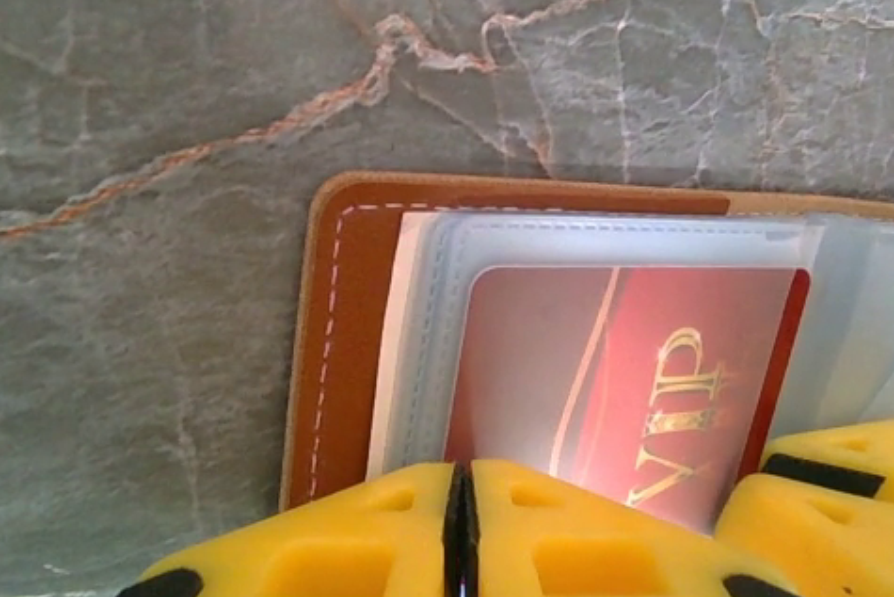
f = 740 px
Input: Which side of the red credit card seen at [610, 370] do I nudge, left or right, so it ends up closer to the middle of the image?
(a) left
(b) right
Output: (b)
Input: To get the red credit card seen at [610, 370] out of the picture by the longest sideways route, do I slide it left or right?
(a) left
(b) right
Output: (a)
